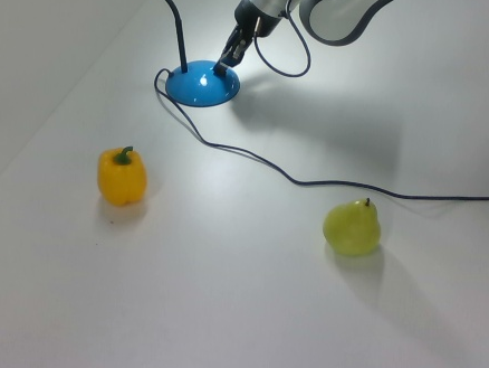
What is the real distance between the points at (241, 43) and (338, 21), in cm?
22.6
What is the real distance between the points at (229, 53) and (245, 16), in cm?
6.8
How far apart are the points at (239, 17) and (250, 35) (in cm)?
3.5
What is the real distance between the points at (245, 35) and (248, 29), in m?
0.013
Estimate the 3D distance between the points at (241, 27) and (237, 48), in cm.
3.7
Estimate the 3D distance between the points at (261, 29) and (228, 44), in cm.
7.9
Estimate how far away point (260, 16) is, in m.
1.134
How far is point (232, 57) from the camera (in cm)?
115.3
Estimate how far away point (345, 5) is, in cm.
96.0
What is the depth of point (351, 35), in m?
0.986
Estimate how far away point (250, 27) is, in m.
1.135
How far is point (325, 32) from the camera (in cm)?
98.7
